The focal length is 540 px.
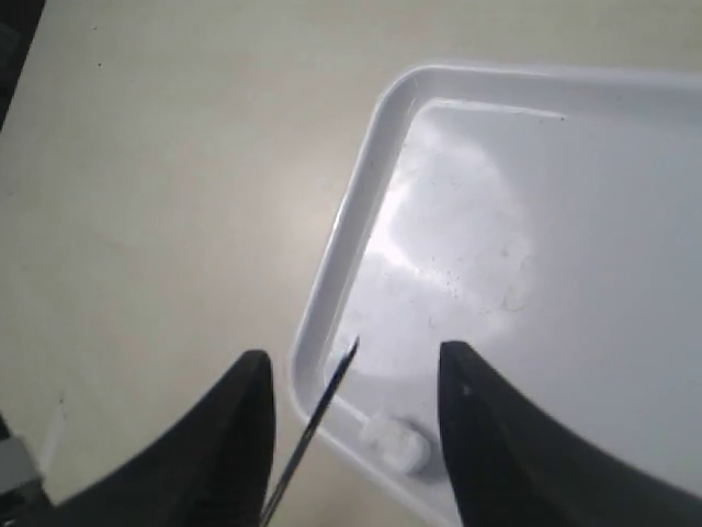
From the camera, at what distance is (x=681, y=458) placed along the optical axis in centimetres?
17.4

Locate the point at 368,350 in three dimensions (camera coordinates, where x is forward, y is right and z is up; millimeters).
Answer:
(259, 9, -53)

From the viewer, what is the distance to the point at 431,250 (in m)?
0.248

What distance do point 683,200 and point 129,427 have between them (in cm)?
35.5

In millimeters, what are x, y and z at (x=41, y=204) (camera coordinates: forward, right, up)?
(549, -311, 36)

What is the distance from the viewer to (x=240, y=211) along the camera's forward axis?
0.345 meters

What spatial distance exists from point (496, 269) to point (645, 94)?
84 millimetres

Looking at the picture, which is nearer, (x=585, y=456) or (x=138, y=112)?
(x=585, y=456)

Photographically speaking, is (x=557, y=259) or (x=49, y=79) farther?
(x=49, y=79)

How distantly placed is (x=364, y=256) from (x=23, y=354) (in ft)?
1.310

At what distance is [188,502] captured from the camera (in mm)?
65

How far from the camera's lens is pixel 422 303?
0.805 feet

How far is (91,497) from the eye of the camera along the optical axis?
6.7 centimetres

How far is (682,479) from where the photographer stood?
17.3 centimetres

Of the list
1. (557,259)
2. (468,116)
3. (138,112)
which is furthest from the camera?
(138,112)

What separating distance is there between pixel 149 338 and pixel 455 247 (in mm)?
243

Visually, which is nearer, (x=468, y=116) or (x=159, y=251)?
(x=468, y=116)

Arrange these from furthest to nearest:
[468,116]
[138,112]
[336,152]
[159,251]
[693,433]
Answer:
[138,112]
[159,251]
[336,152]
[468,116]
[693,433]

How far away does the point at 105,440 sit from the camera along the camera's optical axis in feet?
1.282

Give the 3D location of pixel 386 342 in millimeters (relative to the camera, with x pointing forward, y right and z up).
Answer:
(253, 17, -47)

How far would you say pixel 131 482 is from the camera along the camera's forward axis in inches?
2.77

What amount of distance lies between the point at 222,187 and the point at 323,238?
105 millimetres

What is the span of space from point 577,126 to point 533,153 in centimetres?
1.9
